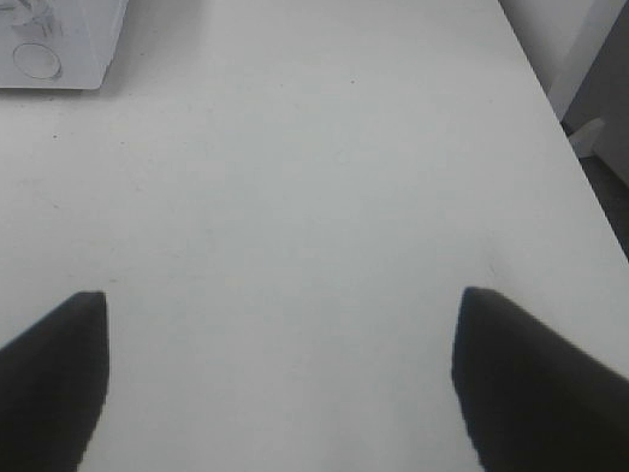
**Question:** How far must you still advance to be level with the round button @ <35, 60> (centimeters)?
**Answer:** Something like 39.2 cm.

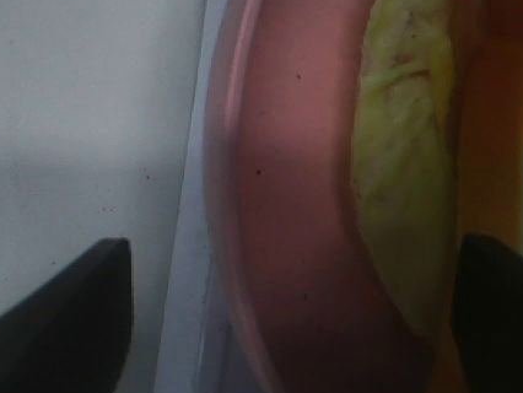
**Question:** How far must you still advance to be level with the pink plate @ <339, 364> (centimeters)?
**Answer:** Something like 3.2 cm.

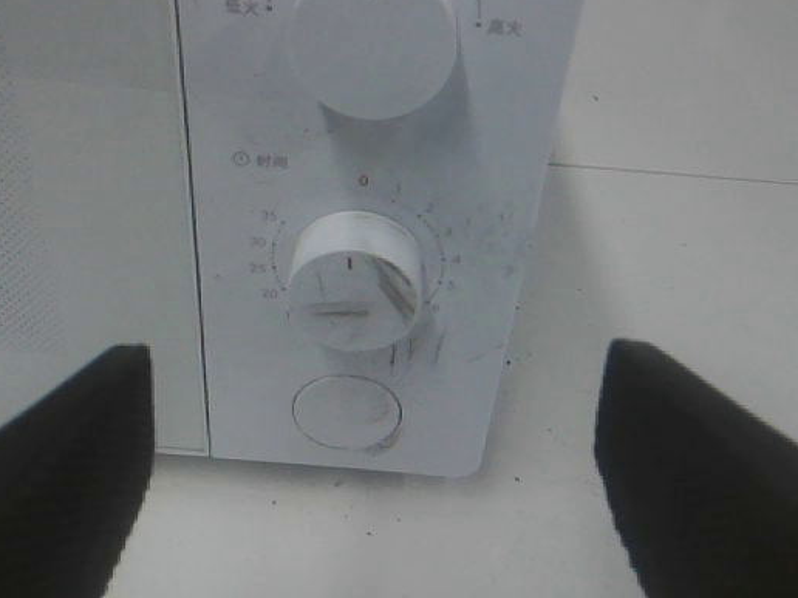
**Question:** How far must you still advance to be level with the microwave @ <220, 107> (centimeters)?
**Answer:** Something like 8.9 cm.

